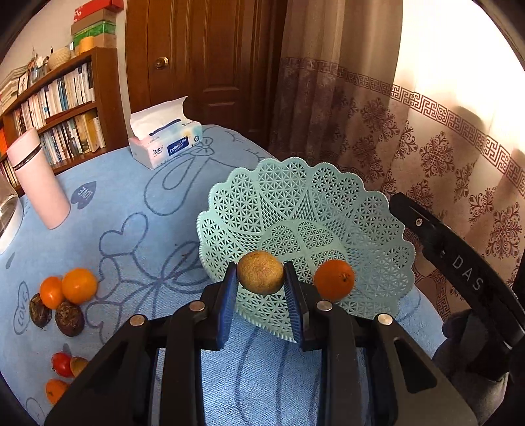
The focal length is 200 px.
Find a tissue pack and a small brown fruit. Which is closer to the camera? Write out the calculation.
Tissue pack: at (161, 127), depth: about 31.6 cm
Small brown fruit: at (259, 271), depth: about 10.6 cm
Compare the depths: 10.6 < 31.6
Closer: small brown fruit
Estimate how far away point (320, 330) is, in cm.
6.7
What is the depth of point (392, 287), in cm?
14.9
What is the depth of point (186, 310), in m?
0.072
